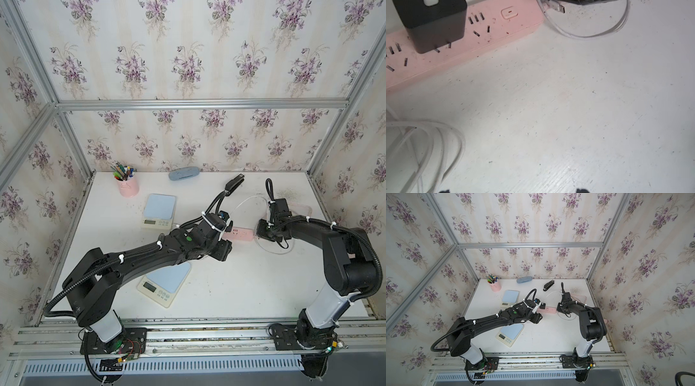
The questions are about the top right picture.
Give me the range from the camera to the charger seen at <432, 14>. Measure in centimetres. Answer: 13.6 centimetres from the camera.
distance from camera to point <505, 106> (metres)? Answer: Its depth is about 0.225 metres.
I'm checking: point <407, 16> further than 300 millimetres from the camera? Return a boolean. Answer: false
